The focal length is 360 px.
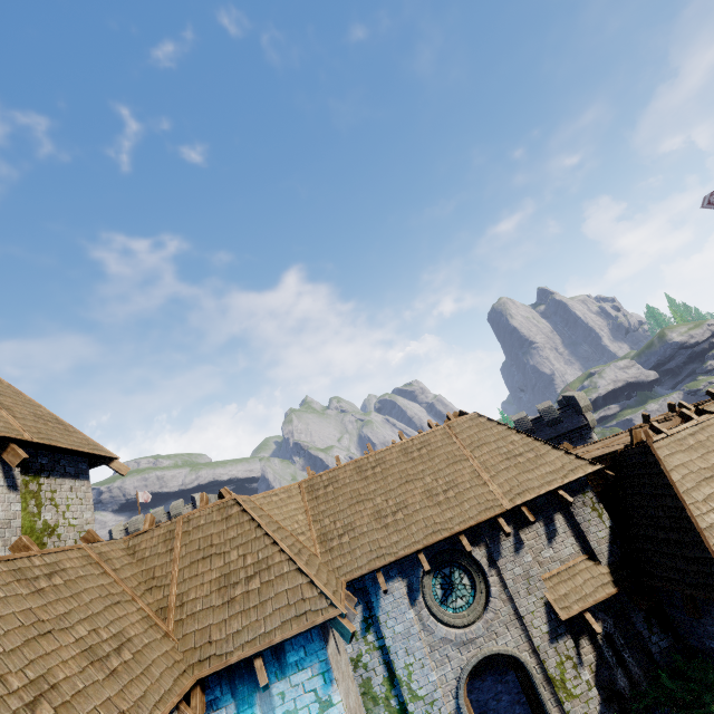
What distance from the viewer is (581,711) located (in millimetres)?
9367

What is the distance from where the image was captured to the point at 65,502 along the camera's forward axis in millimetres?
9984

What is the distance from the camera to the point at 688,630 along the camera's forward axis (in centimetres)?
983

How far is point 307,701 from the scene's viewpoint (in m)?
7.14

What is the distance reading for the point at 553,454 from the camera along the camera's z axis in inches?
474

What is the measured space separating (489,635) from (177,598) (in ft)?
27.3

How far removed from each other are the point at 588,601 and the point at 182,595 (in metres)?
10.8

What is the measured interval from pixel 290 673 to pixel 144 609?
132 inches

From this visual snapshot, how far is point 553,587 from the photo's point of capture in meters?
10.5

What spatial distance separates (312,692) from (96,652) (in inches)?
162

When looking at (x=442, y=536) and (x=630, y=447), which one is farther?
(x=630, y=447)

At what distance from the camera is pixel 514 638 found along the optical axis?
10000 mm

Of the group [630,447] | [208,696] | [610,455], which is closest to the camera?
[208,696]

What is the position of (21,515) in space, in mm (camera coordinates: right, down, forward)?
(-8011, 3799, 8531)

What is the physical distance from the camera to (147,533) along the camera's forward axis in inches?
374

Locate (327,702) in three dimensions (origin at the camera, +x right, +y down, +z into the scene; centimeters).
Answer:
(-59, 691, 714)

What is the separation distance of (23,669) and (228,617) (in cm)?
354

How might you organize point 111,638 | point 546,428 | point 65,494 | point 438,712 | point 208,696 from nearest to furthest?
point 111,638 → point 208,696 → point 438,712 → point 65,494 → point 546,428

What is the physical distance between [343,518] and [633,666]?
8844mm

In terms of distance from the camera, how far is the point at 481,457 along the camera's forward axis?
12438 millimetres

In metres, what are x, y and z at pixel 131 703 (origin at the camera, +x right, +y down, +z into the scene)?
(-3.45, 5.30, 5.46)

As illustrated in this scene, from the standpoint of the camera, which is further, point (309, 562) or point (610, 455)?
point (610, 455)

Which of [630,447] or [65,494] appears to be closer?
[65,494]
